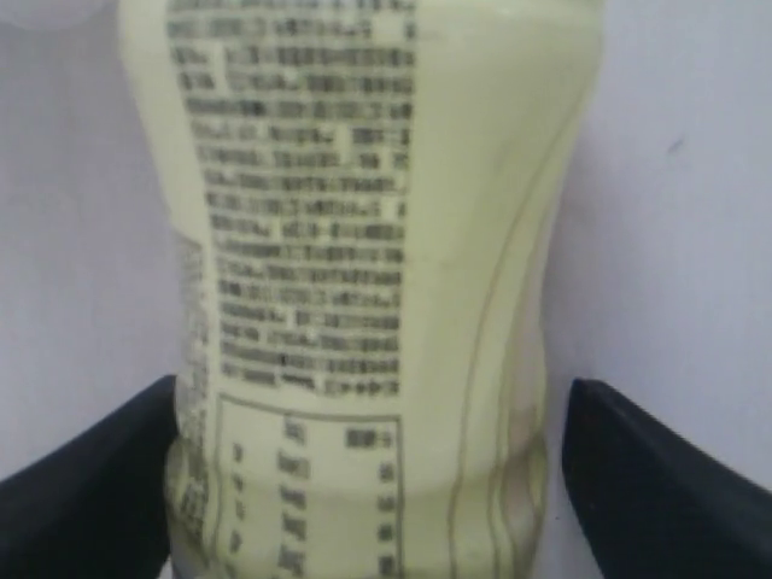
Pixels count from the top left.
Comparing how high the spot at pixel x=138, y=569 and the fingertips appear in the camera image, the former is lower.
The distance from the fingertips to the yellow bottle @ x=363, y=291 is 64 mm.
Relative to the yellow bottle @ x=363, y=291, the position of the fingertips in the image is lower.
